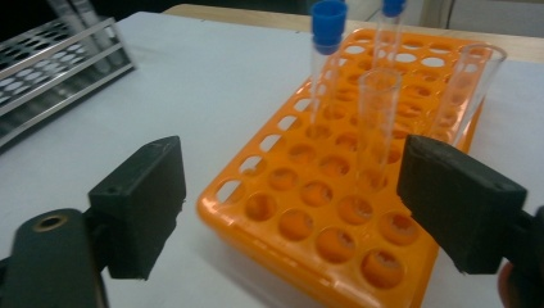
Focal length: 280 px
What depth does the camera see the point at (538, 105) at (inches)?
Approximately 9.4 inches.
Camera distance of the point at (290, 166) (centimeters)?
Around 17.1 centimeters.
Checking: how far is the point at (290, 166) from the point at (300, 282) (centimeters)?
6.6 centimeters
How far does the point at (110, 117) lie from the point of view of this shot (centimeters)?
Somewhere near 33.1 centimeters.
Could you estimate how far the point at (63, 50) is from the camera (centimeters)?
The point at (63, 50) sits about 34.4 centimeters away.
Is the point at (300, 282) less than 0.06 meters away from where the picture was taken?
no
